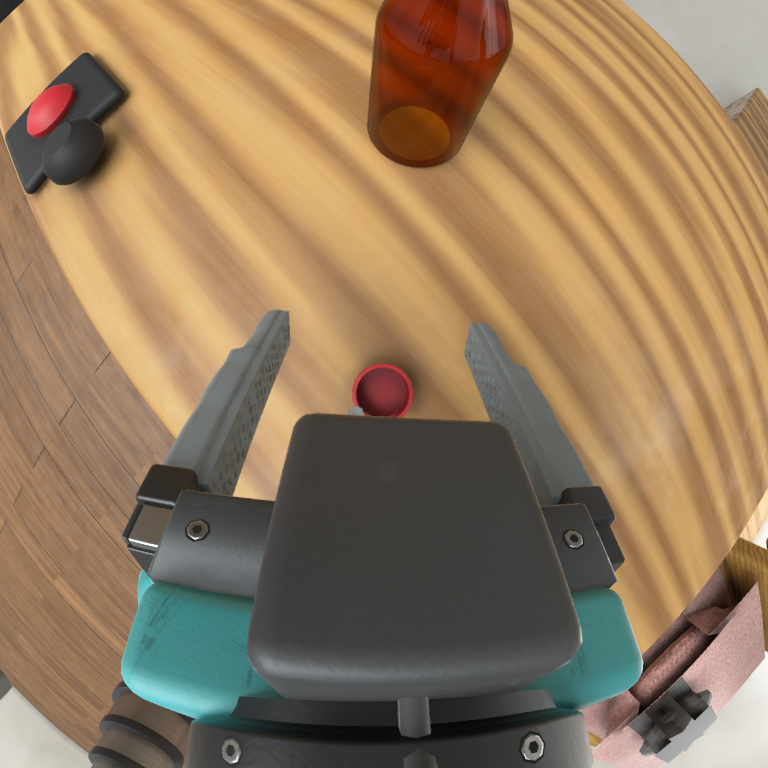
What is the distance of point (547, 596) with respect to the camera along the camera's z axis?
29 mm

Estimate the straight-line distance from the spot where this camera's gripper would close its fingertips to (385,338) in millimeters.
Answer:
53

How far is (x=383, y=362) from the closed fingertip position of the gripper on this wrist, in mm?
55

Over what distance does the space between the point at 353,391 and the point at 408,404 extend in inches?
1.23

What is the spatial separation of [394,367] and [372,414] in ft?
0.108

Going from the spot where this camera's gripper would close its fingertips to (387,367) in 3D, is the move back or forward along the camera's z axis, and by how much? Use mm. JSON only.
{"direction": "forward", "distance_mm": 38}

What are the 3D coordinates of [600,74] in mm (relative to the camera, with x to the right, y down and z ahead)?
(205, -293, 224)

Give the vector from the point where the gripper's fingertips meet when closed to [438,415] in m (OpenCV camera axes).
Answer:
(0.035, 0.043, 0.058)

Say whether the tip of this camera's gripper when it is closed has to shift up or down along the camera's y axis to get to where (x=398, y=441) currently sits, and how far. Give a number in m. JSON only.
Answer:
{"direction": "down", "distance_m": 0.031}

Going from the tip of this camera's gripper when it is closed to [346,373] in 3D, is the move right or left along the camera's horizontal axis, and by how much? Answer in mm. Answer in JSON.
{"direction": "left", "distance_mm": 20}

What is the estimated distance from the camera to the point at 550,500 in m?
0.083

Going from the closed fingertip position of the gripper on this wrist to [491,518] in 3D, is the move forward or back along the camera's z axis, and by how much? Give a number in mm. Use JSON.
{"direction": "back", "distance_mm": 129}

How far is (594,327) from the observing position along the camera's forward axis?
0.758 feet

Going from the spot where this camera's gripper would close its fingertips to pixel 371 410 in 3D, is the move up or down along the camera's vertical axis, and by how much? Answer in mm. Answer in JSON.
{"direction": "down", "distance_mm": 39}

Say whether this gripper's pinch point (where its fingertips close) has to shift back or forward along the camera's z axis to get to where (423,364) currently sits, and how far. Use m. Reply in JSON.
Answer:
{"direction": "forward", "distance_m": 0.055}

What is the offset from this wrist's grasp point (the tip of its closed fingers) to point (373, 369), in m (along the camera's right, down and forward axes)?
(-0.004, 0.015, 0.051)

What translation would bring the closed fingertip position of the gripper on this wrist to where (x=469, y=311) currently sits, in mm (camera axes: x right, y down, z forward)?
(55, -21, 56)

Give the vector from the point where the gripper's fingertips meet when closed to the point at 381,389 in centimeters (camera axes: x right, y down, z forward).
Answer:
(0.1, 2.7, 5.2)

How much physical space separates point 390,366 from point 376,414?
0.032 metres

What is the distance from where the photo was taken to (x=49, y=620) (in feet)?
3.065
